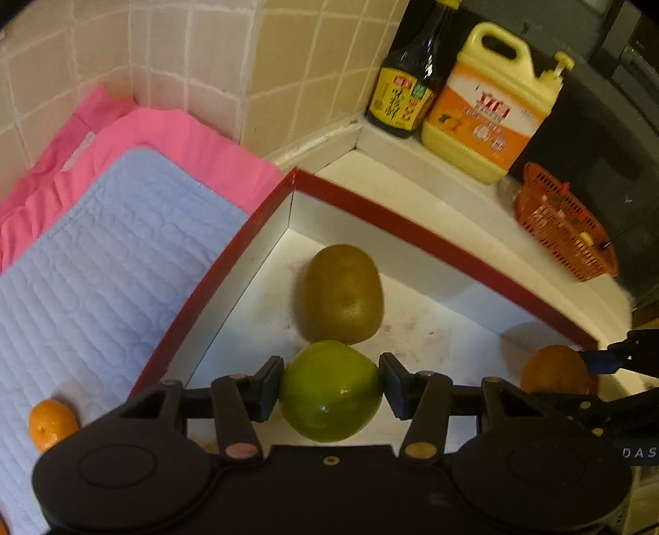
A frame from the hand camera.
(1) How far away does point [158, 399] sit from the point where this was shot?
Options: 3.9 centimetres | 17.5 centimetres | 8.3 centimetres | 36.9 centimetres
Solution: 8.3 centimetres
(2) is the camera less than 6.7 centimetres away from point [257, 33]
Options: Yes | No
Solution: No
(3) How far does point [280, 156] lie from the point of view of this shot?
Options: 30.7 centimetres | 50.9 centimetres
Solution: 30.7 centimetres
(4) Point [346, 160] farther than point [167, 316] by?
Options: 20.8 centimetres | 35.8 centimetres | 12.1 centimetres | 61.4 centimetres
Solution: 20.8 centimetres
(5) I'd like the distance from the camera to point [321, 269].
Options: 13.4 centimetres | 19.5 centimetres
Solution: 19.5 centimetres
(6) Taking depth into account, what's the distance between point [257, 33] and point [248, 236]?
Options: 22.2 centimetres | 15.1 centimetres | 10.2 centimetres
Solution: 15.1 centimetres
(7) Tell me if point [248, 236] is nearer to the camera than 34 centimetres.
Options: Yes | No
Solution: Yes
